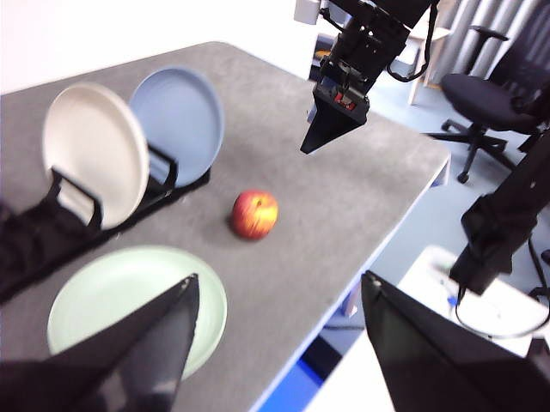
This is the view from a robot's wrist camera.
[request] When you look at this picture and think about how far things are from the camera, which would you say is nearer, the office chair seen at (485, 86) or the spot at (247, 301)?
[reply] The spot at (247, 301)
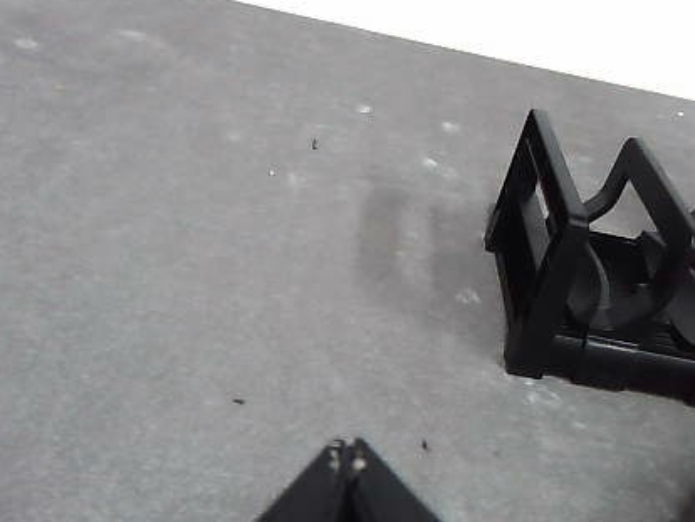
[request] When you look at this picture and think about how far things are from the camera, which would you say is nearer, the spot at (551, 452) or the spot at (71, 153)?
[reply] The spot at (551, 452)
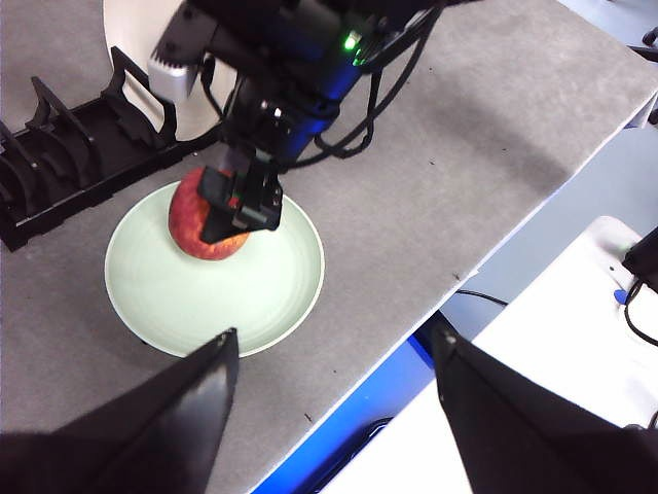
[request] When you look at this picture and think about how far things are from the camera, which would you say is nearer, the rack seen at (72, 153) or the apple seen at (196, 221)?
[reply] The apple
